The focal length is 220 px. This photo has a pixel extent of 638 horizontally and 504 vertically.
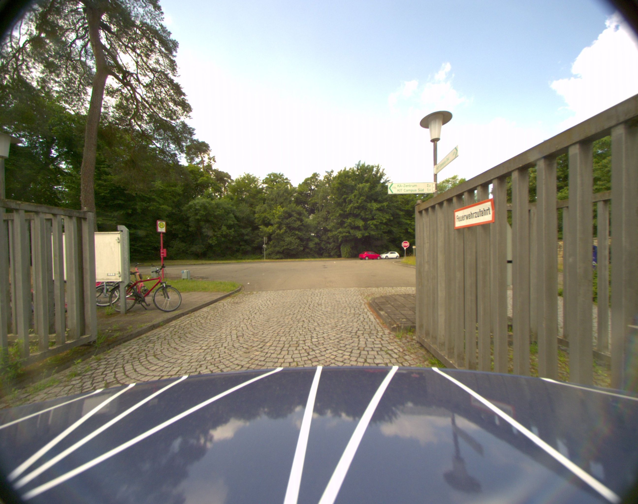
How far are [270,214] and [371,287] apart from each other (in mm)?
36445

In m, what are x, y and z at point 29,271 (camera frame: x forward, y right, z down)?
(2.94, -3.82, 0.22)

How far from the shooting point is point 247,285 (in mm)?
12241

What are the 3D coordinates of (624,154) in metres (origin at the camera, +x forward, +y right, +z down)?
(1.03, 1.40, -0.46)

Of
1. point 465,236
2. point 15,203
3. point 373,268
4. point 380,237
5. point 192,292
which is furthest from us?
point 380,237

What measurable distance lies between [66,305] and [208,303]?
169 inches

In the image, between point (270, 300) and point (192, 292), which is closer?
point (270, 300)

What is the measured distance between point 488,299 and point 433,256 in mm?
1064

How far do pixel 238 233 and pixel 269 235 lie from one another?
667cm

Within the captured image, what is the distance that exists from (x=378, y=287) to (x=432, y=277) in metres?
7.46

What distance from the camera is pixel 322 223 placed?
4735 centimetres

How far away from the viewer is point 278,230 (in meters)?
42.8

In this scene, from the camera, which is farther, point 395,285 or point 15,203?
point 15,203

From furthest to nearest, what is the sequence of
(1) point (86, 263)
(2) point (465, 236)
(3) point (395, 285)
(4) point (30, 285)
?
(3) point (395, 285) > (1) point (86, 263) > (4) point (30, 285) > (2) point (465, 236)

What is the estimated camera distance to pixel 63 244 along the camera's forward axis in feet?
10.9

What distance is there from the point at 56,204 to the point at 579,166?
43.3 metres

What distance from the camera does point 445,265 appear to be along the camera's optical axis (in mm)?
2637

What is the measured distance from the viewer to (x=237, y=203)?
4861 centimetres

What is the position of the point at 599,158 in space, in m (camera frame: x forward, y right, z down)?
(1.13, 1.41, -0.49)

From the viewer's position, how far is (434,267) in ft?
9.74

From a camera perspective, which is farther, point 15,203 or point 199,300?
point 15,203

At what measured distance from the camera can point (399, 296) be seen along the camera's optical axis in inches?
320

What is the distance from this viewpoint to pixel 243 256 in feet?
150
